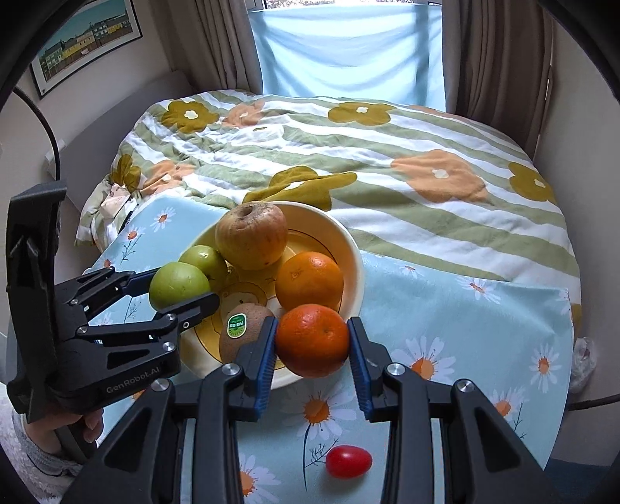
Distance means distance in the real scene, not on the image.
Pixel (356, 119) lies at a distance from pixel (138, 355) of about 0.946 metres.
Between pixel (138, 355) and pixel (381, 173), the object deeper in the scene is pixel (381, 173).
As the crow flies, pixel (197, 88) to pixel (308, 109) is 0.974 metres.
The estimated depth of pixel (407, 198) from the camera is 0.518 metres.
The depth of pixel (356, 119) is 0.775 metres.
